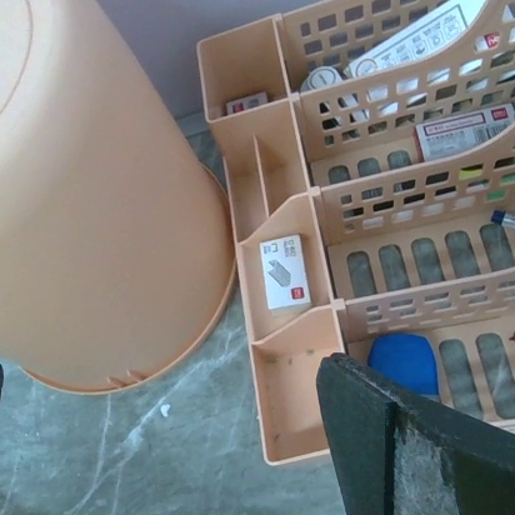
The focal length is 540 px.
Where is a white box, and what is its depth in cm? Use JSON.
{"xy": [288, 296], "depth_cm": 38.5}
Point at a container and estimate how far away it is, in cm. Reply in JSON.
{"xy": [8, 199], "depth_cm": 24.2}
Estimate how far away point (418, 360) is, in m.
0.356
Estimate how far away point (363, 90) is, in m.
0.386
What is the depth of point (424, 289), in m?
0.312
